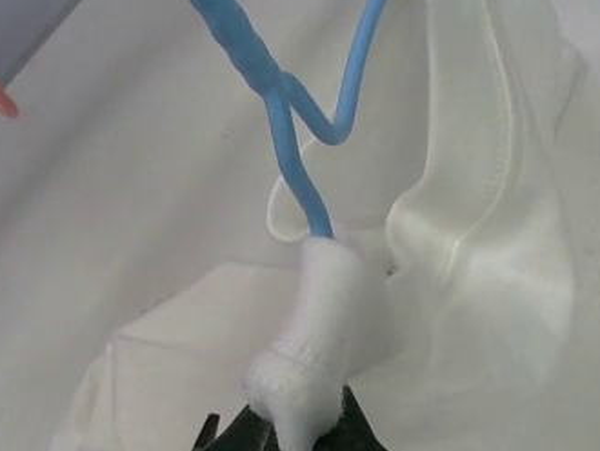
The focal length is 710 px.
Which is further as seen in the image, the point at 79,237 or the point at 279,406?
the point at 79,237

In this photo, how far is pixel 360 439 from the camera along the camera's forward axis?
0.349 ft

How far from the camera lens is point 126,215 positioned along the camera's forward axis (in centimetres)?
51.9

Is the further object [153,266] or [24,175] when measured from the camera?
[24,175]

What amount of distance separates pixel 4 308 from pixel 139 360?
0.398 ft

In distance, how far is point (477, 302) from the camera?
194 millimetres

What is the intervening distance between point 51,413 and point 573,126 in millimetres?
382

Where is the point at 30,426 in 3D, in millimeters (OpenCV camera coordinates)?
(-174, 130, 452)

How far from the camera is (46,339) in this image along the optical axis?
1.585ft

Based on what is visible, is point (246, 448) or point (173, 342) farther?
point (173, 342)

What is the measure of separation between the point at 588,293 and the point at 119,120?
36.8 cm

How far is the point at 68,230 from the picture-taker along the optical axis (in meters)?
0.527

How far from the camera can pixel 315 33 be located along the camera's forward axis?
1.832 ft

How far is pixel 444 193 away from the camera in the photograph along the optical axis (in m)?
0.192

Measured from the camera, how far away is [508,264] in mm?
198

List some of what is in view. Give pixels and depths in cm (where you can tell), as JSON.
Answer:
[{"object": "shirt", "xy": [491, 260], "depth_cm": 19.7}, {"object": "hanger", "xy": [231, 20]}]

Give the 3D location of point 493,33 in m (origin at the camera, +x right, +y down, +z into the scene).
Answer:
(0.050, -0.049, 0.187)

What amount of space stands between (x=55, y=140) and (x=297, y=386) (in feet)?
1.691
